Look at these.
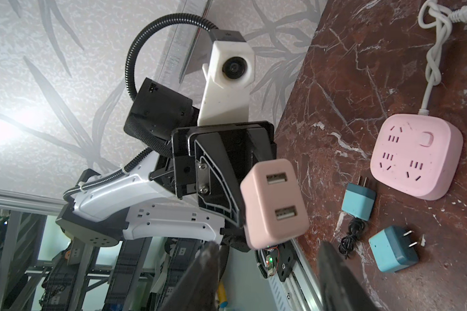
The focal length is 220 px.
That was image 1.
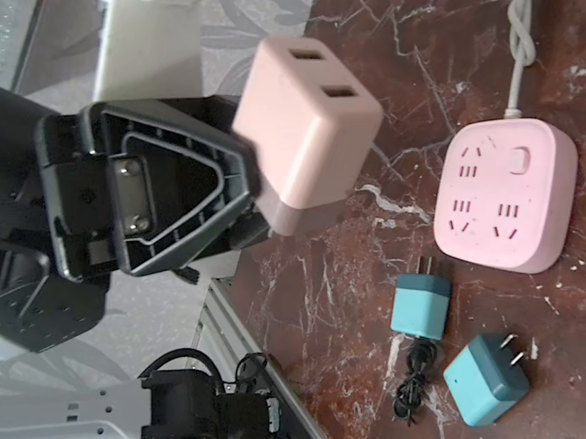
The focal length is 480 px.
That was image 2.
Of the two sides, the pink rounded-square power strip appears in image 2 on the right.
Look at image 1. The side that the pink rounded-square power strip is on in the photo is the right.
